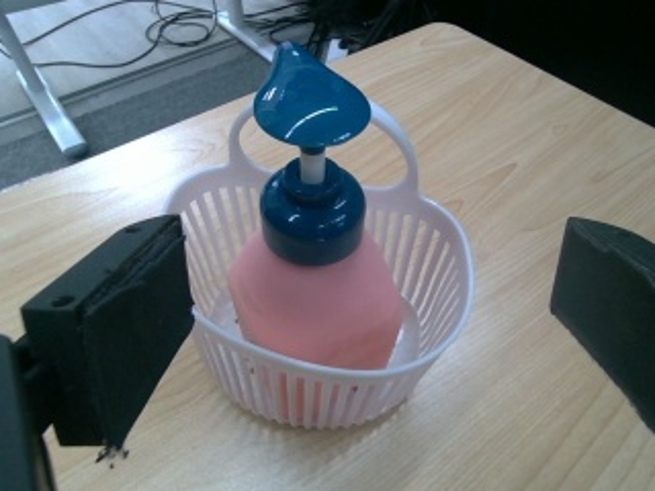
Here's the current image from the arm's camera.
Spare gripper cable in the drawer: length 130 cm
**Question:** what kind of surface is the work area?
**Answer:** It's a light wood-grain tabletop.

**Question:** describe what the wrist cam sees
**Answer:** A pink pump bottle with a dark blue top stands in a pale slatted plastic basket on a wooden table. Two black gripper jaws are open on either side of the view. Behind the table there are metal legs and loose cables on the floor.

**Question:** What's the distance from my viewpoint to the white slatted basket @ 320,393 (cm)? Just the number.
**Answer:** 17.7

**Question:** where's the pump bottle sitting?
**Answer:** inside the slatted basket

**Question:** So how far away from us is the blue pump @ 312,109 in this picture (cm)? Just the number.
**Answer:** 12.1

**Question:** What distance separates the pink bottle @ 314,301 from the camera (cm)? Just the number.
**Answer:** 16.3

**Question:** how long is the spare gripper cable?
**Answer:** The spare gripper cable is 130 cm long.

